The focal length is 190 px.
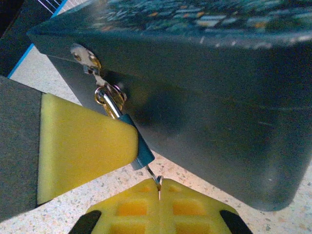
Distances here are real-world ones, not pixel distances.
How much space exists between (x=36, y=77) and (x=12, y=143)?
43.7cm

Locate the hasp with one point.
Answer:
(85, 57)

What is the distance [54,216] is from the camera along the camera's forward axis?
20.0cm

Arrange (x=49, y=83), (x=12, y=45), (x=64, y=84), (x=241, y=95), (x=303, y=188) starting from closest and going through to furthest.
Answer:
(x=241, y=95) → (x=303, y=188) → (x=64, y=84) → (x=49, y=83) → (x=12, y=45)

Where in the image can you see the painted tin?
[219, 97]

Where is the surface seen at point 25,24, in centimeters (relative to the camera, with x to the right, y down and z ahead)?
(-40.3, -29.1, 57.9)

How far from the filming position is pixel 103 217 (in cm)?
6.1

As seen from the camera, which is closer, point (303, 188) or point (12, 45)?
point (303, 188)

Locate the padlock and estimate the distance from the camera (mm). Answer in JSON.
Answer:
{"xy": [140, 146], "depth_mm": 88}

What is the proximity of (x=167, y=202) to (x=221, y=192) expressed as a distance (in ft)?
0.246

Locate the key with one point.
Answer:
(153, 175)

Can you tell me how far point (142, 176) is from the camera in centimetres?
16.7

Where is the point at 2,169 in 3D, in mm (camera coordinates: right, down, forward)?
(-43, 14, 53)

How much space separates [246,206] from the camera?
0.118 meters

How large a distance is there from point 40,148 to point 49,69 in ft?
1.324

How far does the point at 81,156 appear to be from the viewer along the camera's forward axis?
0.212 feet

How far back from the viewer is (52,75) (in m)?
0.372

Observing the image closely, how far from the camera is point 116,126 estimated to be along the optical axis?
0.251 feet

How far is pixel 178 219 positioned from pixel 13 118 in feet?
0.190

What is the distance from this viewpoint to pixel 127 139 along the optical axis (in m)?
0.080

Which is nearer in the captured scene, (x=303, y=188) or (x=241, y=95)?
(x=241, y=95)
